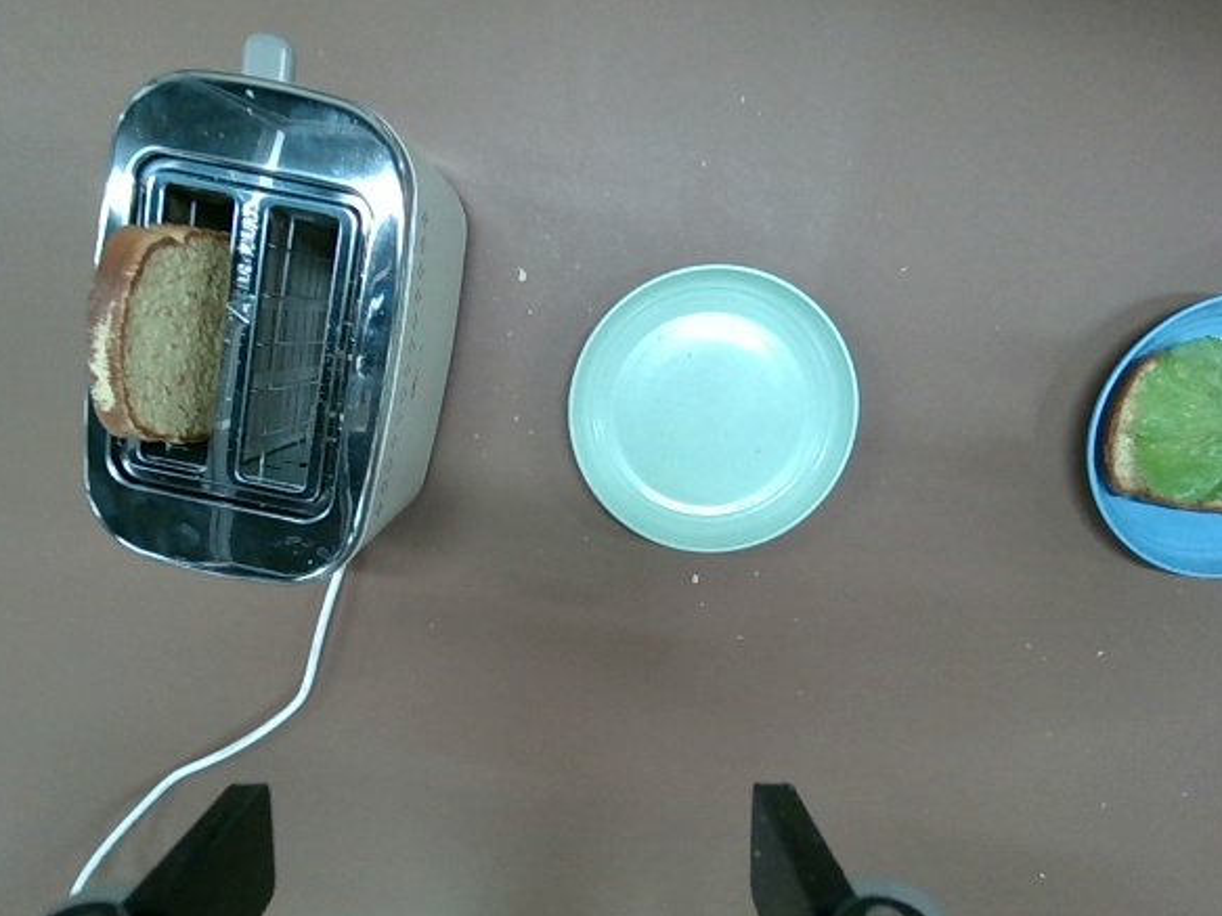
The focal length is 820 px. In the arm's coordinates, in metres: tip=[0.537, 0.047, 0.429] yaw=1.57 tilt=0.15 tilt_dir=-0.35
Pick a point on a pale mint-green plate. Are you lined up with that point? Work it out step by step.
Pale mint-green plate: at (715, 380)
Where the gripper would land: (581, 447)
Error right in the picture ≈ 0.095 m
Error up in the picture ≈ 0.043 m
Picture right, in the arm's axes = (cos(yaw), sin(yaw)) = (cos(1.57), sin(1.57)) = (0.001, 1.000)
Picture up, in the arm's axes = (-sin(yaw), cos(yaw)) = (-1.000, 0.001)
Move = error right · picture right + error up · picture up = 0.095 · (0.001, 1.000) + 0.043 · (-1.000, 0.001) = (-0.043, 0.095) m
Goal = tip + move = (0.537, 0.047) + (-0.043, 0.095) = (0.494, 0.142) m
Distance to move = √((-0.043)² + 0.095²) = 0.104 m
Lined up (within 0.02 m)? 0.104 ≥ 0.02, so no
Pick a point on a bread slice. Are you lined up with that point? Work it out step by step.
Bread slice: at (162, 279)
Where the gripper would land: (581, 447)
Error right in the picture ≈ -0.185 m
Error up in the picture ≈ 0.113 m
Picture right, in the arm's axes = (cos(yaw), sin(yaw)) = (cos(1.57), sin(1.57)) = (0.001, 1.000)
Picture up, in the arm's axes = (-sin(yaw), cos(yaw)) = (-1.000, 0.001)
Move = error right · picture right + error up · picture up = -0.185 · (0.001, 1.000) + 0.113 · (-1.000, 0.001) = (-0.113, -0.185) m
Goal = tip + move = (0.537, 0.047) + (-0.113, -0.185) = (0.424, -0.138) m
Distance to move = √((-0.113)² + (-0.185)²) = 0.217 m
Lined up (within 0.02 m)? 0.217 ≥ 0.02, so no
